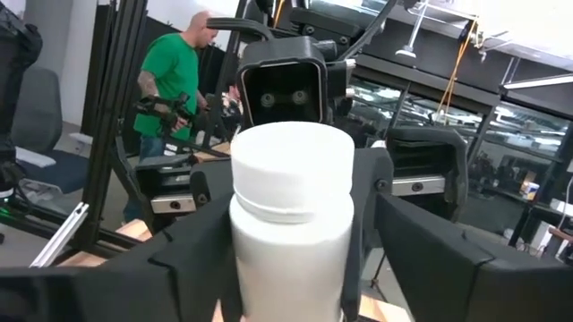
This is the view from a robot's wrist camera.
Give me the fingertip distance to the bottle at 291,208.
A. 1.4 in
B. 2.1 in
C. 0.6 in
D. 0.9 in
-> A.
